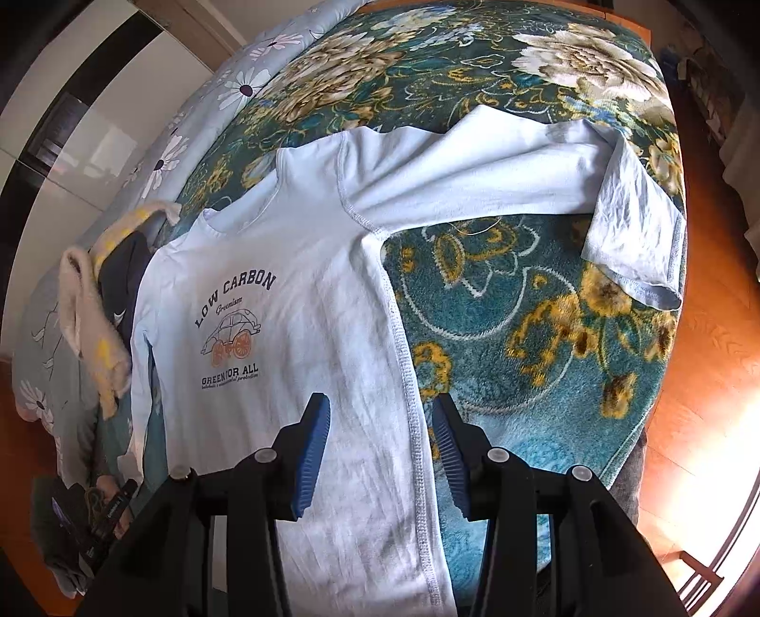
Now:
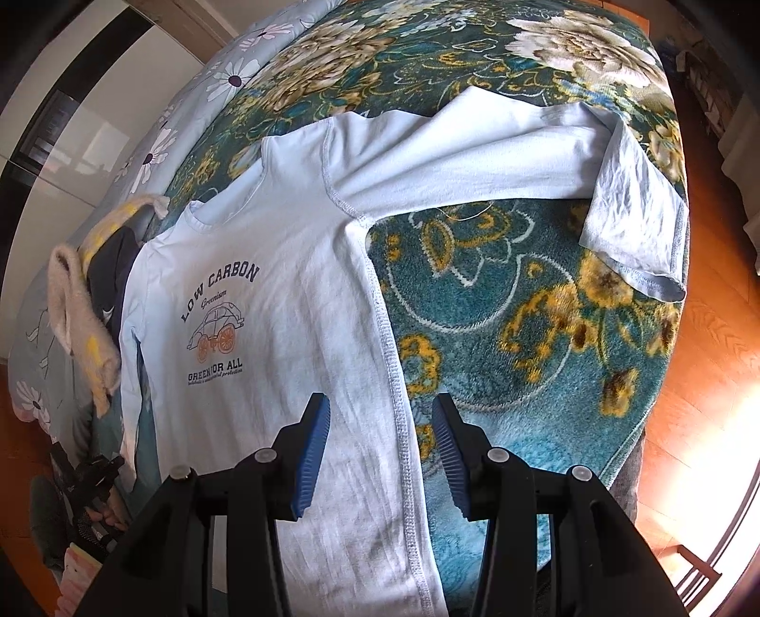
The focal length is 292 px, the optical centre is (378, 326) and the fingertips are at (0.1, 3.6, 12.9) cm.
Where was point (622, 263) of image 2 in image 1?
[621, 274]
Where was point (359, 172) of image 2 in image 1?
[374, 187]
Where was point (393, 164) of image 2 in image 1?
[406, 180]
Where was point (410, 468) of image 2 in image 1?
[422, 468]
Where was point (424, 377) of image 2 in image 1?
[436, 382]
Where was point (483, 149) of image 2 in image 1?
[491, 167]
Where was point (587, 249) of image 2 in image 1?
[588, 262]
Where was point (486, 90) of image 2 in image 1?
[494, 108]
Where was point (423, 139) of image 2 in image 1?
[435, 156]
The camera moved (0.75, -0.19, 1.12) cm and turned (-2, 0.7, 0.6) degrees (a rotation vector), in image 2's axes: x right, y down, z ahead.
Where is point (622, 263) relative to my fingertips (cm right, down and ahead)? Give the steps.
Match in image 1: (621, 274)
Lens distortion: too large to triangulate
Estimated depth ≈ 12.4 cm
Right of the camera ≈ 14.4 cm
Down from the camera ≈ -3.7 cm
From the fingertips = (right, down, depth) − fingertips = (14.4, -3.7, 12.4) − (0.1, 3.6, 12.9) = (14.3, -7.3, -0.5) cm
Between the fingers? no
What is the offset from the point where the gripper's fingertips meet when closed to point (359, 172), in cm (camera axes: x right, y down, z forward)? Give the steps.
Match in image 1: (374, 187)
Lens distortion: too large to triangulate
Estimated depth ≈ 21.1 cm
Right of the camera ≈ -1.5 cm
Down from the camera ≈ -12.4 cm
From the fingertips = (right, down, depth) − fingertips = (-1.5, -12.4, 21.1) − (0.1, 3.6, 12.9) = (-1.6, -16.0, 8.2) cm
Between the fingers? no
